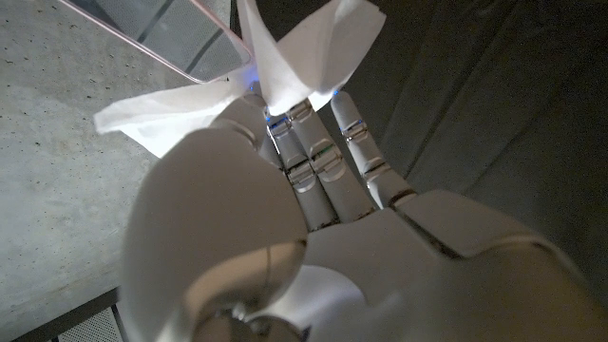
Any idea how far the surface at (106, 288) is from the surface at (389, 61) (inches)? Tell me briefly.
That's roughly 58 inches.
Compute the depth of the surface at (106, 288) in camera coordinates. [inches] Tell me briefly.
Depth: 41 inches.
What depth would a depth sensor at the camera report for the surface at (478, 24) (inches)? Tell me briefly.
Maybe 13 inches.
Give the range difference of the surface at (82, 144) relative to the surface at (452, 62). [inches] Tell me briefly.
13 inches farther.
What is the depth value of the surface at (448, 111) (inches)? Tell me briefly.
Estimated at 15 inches.
